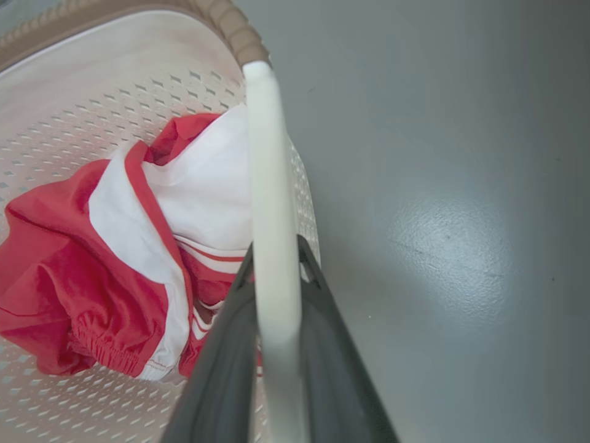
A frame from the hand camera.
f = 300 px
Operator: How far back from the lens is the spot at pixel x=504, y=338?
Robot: around 0.221 m
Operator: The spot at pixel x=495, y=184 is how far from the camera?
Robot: around 0.220 m
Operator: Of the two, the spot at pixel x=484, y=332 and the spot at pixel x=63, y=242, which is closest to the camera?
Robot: the spot at pixel x=63, y=242
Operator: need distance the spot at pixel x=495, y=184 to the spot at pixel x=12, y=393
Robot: around 0.386 m
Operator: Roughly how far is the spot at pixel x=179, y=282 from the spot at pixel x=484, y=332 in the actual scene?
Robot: around 0.215 m
